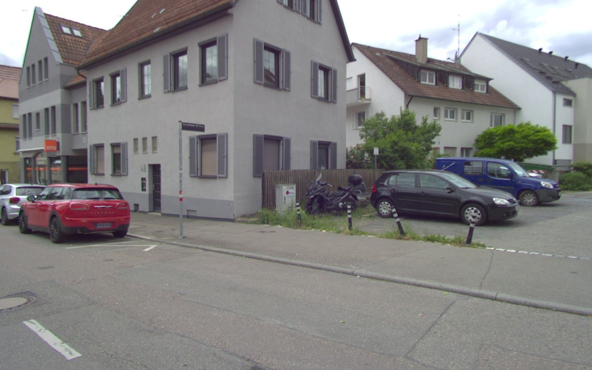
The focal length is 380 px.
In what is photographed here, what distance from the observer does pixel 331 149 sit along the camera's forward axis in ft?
54.0

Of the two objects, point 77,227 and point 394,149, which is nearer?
point 77,227

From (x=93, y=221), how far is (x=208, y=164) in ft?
14.9

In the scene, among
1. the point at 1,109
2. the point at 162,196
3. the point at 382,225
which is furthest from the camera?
the point at 1,109

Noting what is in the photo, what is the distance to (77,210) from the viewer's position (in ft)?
28.7

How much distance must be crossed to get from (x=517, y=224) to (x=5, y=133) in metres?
37.7

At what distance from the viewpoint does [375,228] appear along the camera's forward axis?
998 cm

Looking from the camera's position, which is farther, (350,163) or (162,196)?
(350,163)

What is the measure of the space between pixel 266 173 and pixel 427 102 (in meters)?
17.2

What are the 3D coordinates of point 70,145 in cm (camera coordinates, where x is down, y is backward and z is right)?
(-224, -2102, -1307)

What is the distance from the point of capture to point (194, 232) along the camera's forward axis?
34.0 feet

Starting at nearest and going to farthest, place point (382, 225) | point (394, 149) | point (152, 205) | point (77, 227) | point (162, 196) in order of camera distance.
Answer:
point (77, 227) < point (382, 225) < point (162, 196) < point (152, 205) < point (394, 149)

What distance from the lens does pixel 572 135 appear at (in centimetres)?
3141

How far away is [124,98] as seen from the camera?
1577 centimetres

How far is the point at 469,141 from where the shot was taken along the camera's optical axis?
2874cm

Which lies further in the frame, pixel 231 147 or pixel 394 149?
pixel 394 149

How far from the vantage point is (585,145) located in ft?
101

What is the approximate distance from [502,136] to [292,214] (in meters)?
20.9

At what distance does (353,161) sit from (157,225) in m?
9.43

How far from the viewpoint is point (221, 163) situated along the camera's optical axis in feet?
39.8

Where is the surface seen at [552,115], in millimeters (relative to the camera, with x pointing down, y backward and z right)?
(-5124, -29409, 19286)

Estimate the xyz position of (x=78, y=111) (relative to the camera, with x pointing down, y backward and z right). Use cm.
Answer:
(-401, -2031, -1220)

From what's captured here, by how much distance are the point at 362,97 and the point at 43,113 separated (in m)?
22.2
